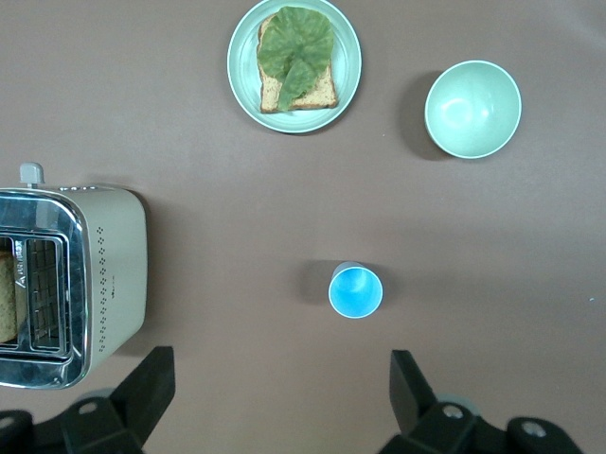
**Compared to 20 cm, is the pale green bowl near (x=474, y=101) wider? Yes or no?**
No

